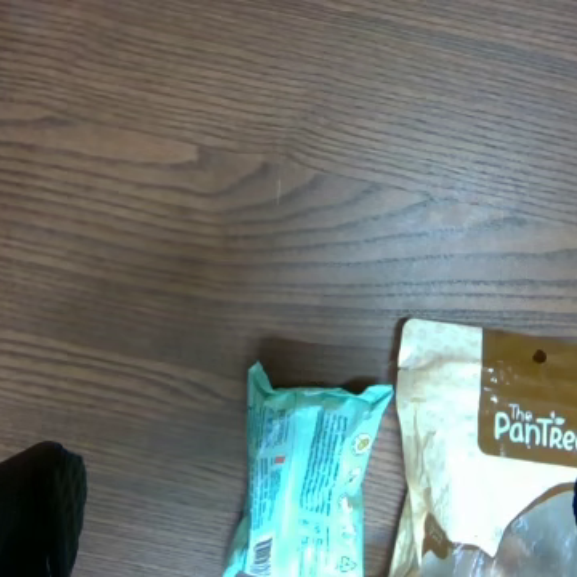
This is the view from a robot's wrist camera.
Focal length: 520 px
> With respect to the teal packet near <311, 425>, is the PanTree pouch near <518, 401> on the right or the left as seen in the photo?
Right.
> Is 0.3 m forward too far, in the sense that the gripper's fingertips would go past the PanTree pouch near <518, 401>?
Yes.
